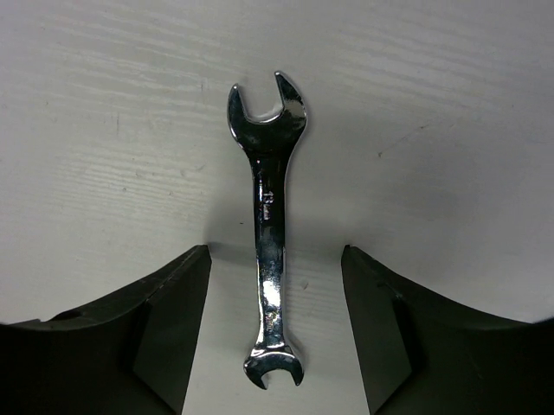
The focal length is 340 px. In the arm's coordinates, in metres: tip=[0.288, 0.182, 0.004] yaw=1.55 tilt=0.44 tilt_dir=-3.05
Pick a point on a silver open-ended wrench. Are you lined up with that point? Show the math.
Silver open-ended wrench: pixel (268, 140)
Spot straight below the gripper: (273, 253)
Gap right in the image ≈ -0.001 m
Gap up in the image ≈ 0.050 m
Image right, in the arm's axes = (cos(yaw), sin(yaw)) = (cos(1.55), sin(1.55)) = (0.021, 1.000)
Image up, in the arm's axes = (-sin(yaw), cos(yaw)) = (-1.000, 0.021)
Move = gap right × image right + gap up × image up = -0.001 × (0.021, 1.000) + 0.050 × (-1.000, 0.021) = (-0.050, 0.000) m
Goal = tip + move = (0.288, 0.182) + (-0.050, 0.000) = (0.238, 0.182) m
Distance to move = √((-0.050)² + 0.000²) = 0.050 m
Lined up (within 0.02 m)? 0.050 ≥ 0.02, so no
